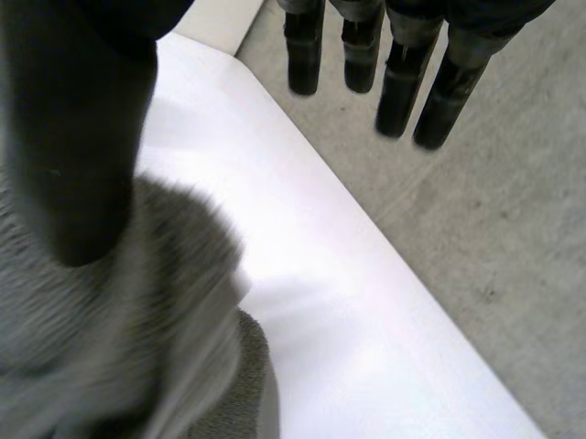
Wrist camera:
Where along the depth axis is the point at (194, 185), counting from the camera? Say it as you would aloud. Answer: forty-eight centimetres
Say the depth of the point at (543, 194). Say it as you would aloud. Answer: forty-nine centimetres
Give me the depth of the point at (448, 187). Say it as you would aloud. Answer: fifty-eight centimetres
